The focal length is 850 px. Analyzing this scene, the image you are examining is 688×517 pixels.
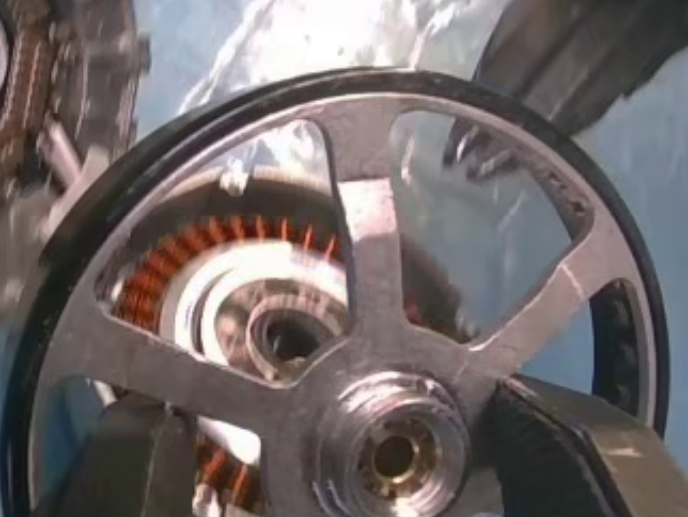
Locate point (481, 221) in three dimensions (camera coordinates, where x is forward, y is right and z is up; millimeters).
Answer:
(283, 44, 11)

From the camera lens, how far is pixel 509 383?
0.327 ft

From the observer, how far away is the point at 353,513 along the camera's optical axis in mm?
94

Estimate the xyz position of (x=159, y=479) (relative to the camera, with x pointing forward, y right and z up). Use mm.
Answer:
(77, -17, -21)

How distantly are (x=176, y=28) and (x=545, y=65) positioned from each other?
0.476ft

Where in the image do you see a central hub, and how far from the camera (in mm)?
(383, 447), 97 mm

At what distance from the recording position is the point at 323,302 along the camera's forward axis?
0.620ft

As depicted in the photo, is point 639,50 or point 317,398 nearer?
point 317,398

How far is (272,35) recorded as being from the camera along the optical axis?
305mm

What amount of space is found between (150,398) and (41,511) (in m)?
0.022

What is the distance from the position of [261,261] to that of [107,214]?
99 mm

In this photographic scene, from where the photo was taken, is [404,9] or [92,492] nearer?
[92,492]

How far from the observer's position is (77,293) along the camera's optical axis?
8.7 cm

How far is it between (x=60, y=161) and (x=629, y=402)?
0.350ft

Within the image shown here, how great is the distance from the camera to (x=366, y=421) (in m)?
0.093

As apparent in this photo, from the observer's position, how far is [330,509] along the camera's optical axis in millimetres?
96

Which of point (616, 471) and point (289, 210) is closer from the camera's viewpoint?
point (616, 471)

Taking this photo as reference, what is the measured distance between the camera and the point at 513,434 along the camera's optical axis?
9.1cm
